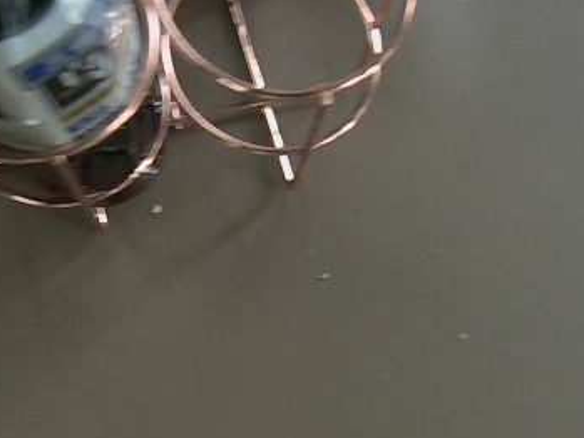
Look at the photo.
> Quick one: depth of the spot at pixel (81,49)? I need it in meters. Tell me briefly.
Somewhere near 0.231 m.
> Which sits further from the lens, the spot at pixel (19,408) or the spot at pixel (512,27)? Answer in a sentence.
The spot at pixel (512,27) is the more distant one.
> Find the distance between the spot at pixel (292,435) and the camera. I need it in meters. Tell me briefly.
Approximately 0.363 m.
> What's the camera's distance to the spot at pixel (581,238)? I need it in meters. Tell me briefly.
Depth: 0.395 m.
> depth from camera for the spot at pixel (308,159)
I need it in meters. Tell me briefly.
Approximately 0.388 m.
